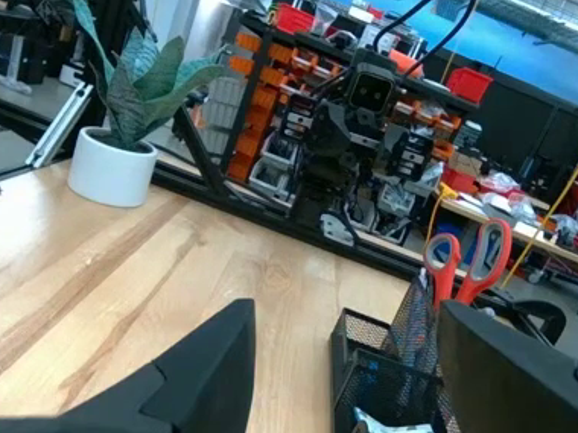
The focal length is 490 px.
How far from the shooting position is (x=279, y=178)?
7.776 ft

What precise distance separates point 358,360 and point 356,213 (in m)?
2.046

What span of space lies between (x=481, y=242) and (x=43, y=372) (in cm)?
37.4

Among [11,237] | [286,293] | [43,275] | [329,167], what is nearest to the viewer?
[43,275]

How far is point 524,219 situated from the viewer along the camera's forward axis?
2.383 meters

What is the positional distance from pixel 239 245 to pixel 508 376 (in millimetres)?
584

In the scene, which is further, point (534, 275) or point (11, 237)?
point (534, 275)

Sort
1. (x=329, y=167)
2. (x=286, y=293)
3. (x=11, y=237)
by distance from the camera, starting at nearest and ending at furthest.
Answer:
(x=11, y=237)
(x=286, y=293)
(x=329, y=167)

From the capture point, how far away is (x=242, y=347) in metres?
0.087

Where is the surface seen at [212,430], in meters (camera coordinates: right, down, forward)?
(-0.011, 0.031, 0.070)

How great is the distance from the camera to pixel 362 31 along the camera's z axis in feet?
7.784

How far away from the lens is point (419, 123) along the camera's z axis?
7.353 ft

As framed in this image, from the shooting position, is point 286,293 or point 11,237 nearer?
point 11,237

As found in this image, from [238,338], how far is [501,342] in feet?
0.144

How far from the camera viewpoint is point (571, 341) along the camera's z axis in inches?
135.64

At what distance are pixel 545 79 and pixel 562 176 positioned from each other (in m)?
1.004

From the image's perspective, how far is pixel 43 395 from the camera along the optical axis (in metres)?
0.299

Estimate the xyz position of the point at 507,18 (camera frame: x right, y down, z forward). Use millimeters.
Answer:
(2110, -1908, 4730)

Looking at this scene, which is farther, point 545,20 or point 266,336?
point 545,20

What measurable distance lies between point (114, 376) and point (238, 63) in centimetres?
260.2

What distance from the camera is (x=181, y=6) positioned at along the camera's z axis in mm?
5286

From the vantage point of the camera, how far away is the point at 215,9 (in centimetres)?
525.1

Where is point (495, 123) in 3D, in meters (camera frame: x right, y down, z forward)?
(1.979, -0.888, 4.681)
